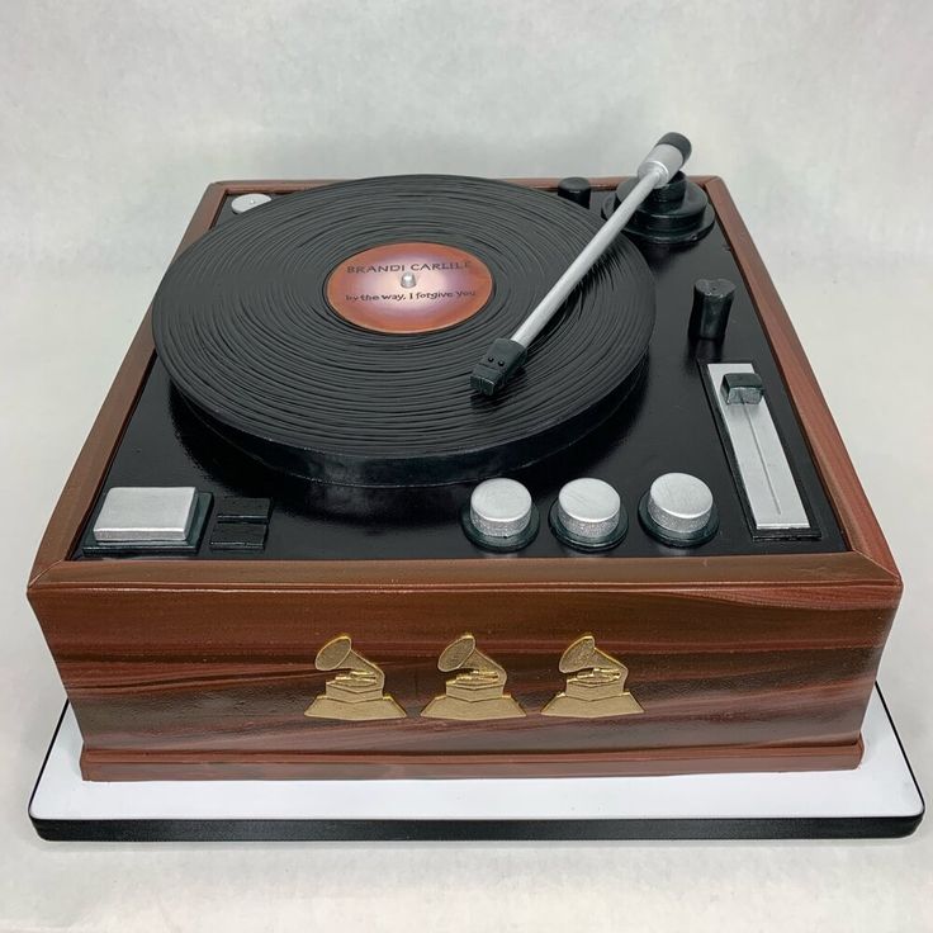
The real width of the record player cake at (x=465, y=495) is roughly 0.387 metres.
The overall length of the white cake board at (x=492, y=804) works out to 0.435 metres.
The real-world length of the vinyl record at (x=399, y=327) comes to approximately 0.255 metres.
